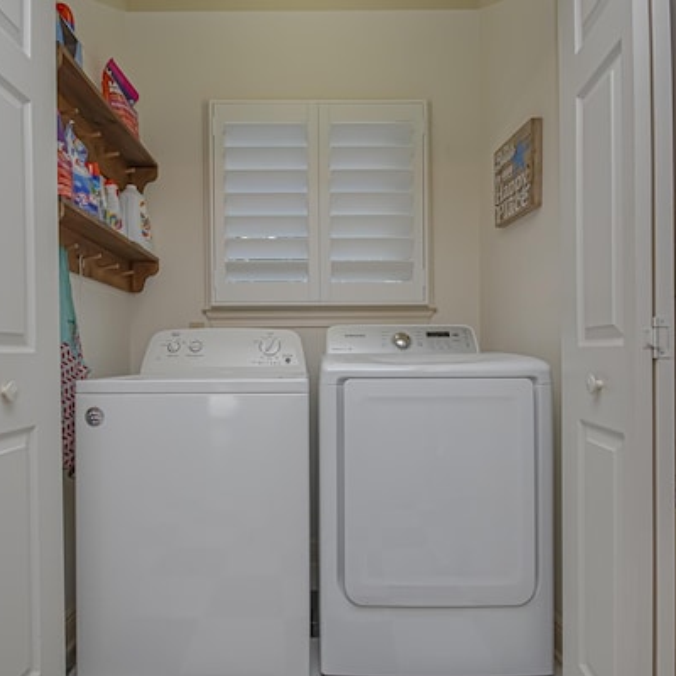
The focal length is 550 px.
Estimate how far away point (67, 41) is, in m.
1.622
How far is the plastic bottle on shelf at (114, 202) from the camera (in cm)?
194.9
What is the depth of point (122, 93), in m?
1.948
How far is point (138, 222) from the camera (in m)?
2.154
